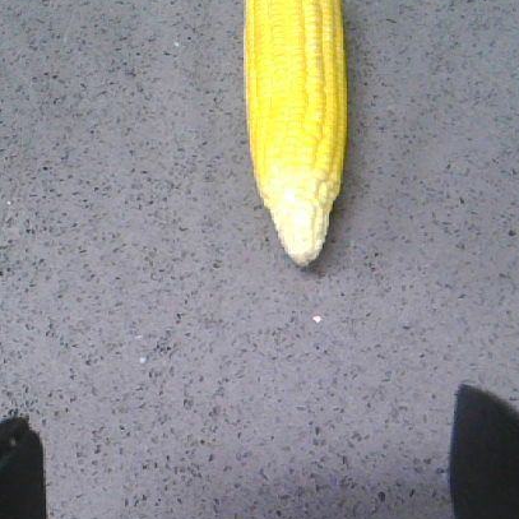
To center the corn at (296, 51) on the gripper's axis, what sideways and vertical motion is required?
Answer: Move 2.1 cm right and 7.0 cm up.
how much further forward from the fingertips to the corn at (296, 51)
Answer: 21.0 cm.
